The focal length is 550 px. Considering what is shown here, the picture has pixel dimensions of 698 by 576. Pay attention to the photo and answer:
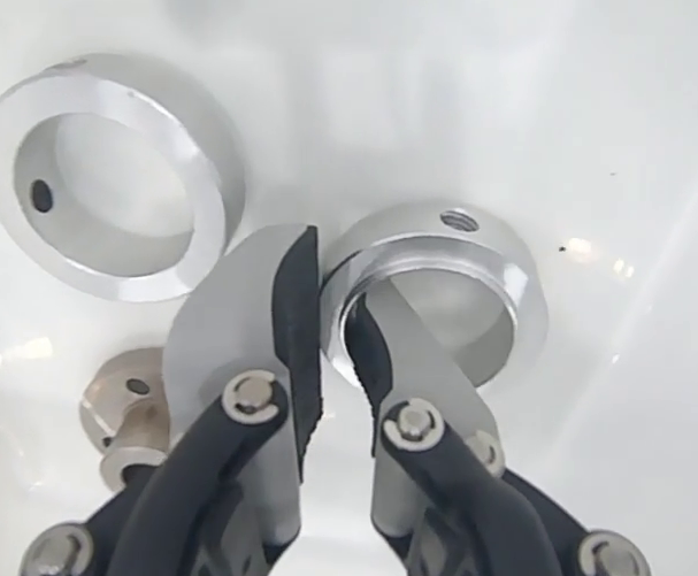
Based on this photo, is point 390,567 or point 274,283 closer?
point 274,283

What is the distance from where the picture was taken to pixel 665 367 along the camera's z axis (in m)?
0.14

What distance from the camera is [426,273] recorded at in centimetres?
11.9

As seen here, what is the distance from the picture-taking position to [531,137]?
105 mm

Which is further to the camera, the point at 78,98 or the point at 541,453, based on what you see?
the point at 541,453

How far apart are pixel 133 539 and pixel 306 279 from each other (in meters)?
0.06

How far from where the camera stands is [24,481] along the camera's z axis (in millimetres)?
198

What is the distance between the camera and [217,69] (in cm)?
10.4

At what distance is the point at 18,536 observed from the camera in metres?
0.23

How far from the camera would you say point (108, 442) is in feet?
0.52

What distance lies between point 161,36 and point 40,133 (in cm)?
3.0

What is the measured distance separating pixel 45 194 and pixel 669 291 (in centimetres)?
13.6

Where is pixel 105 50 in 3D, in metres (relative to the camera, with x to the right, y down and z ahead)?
(-0.047, -0.046, 0.103)

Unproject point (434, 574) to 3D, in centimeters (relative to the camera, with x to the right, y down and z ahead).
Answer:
(1.3, 4.4, 8.5)

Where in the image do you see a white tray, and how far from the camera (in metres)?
[651,13], 0.091 metres

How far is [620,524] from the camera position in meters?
0.18

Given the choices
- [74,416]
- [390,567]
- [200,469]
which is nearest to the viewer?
[200,469]
